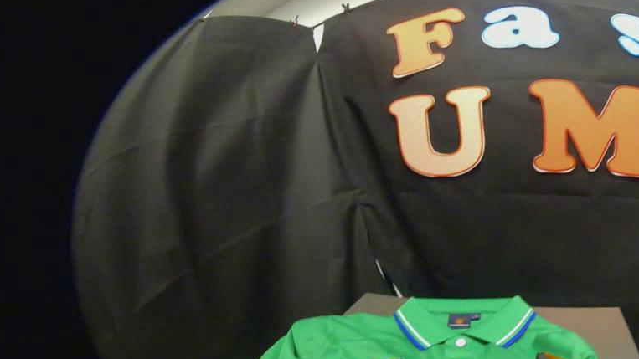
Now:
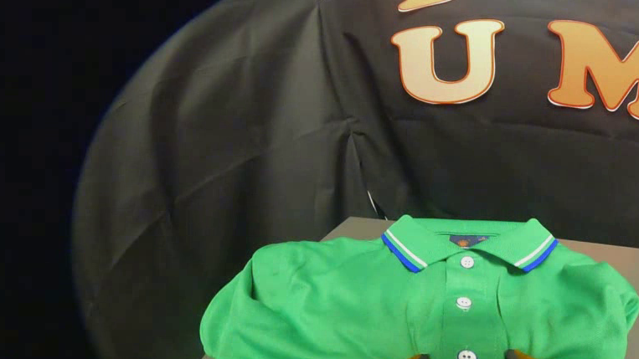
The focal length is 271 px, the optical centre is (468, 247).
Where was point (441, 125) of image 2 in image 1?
[440, 198]
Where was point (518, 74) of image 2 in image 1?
[505, 142]
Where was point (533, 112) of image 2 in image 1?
[521, 180]
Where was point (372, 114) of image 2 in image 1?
[376, 185]
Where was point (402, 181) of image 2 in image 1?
[407, 248]
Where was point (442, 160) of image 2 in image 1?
[443, 229]
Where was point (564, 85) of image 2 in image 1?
[547, 151]
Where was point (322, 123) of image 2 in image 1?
[331, 194]
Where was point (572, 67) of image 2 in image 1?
[553, 131]
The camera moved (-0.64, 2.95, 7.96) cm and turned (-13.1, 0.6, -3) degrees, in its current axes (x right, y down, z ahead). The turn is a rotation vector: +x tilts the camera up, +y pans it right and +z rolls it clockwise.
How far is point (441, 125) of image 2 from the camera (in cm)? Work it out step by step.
In image 1: (440, 198)
Lens distortion: too large to triangulate
Depth by eye: about 71.8 cm
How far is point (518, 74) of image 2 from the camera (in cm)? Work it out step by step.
In image 1: (505, 142)
Lens distortion: too large to triangulate
Depth by eye: about 56.2 cm
